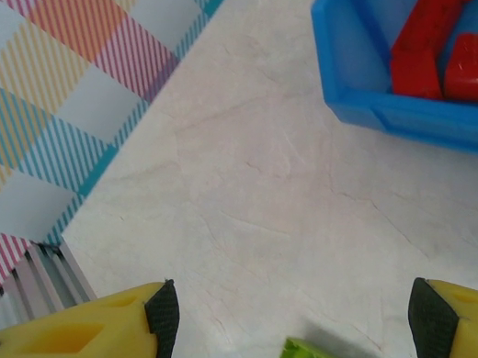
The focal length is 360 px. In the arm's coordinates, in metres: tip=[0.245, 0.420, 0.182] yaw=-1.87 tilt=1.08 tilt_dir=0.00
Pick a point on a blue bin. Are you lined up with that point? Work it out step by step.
Blue bin: pixel (366, 1)
Going straight down, the gripper lands at: (428, 345)
Gap right in the picture ≈ 0.019 m, after correcting for the viewing angle (in raw pixels, the point is left of the landing spot)
Gap up in the picture ≈ 0.210 m
Picture right, in the arm's axes = (cos(yaw), sin(yaw)) = (cos(-1.87), sin(-1.87)) = (-0.295, -0.956)
Picture up, in the arm's axes = (-sin(yaw), cos(yaw)) = (0.956, -0.295)
Move = gap right × picture right + gap up × picture up = 0.019 × (-0.295, -0.956) + 0.210 × (0.956, -0.295) = (0.195, -0.080) m
Goal = tip + move = (0.245, 0.420) + (0.195, -0.080) = (0.440, 0.340) m
Distance to move = √(0.195² + (-0.080)²) = 0.211 m
Lined up (within 0.02 m)? 0.211 ≥ 0.02, so no
